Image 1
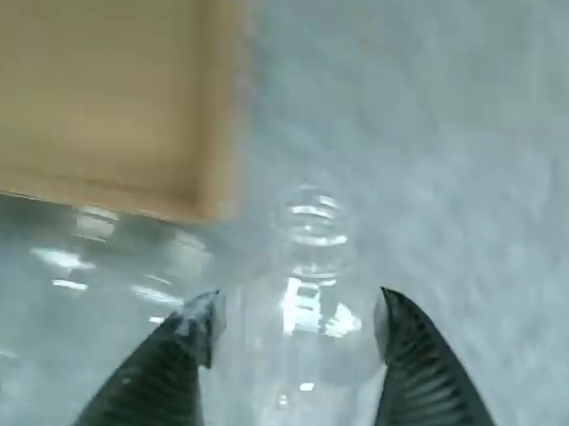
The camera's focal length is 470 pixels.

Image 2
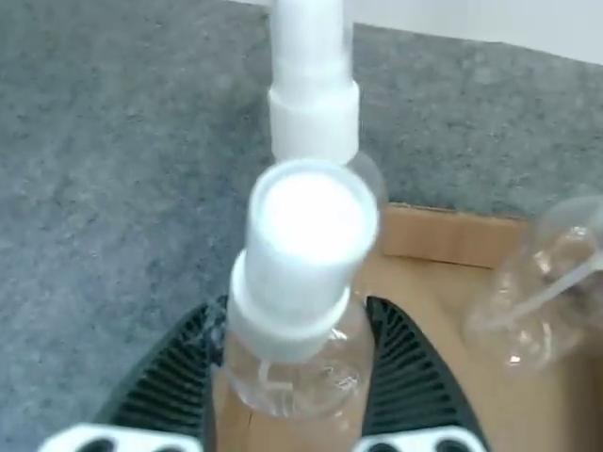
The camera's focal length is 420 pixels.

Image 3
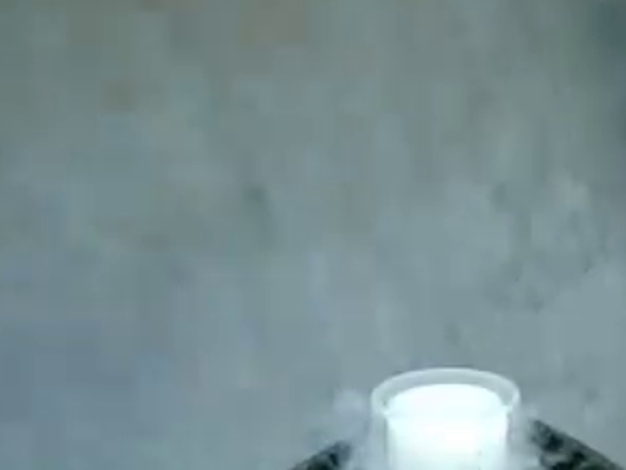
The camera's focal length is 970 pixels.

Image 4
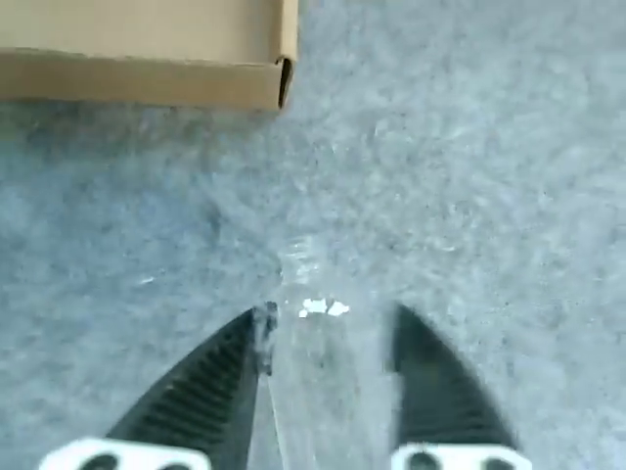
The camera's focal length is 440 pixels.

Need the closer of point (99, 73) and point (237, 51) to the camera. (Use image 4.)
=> point (99, 73)
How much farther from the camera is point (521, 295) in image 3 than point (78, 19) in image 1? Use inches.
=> 3.1 inches
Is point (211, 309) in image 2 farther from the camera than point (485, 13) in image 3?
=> no
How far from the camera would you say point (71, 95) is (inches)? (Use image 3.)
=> about 13.5 inches
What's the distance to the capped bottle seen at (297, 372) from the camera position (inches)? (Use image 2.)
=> about 4.3 inches
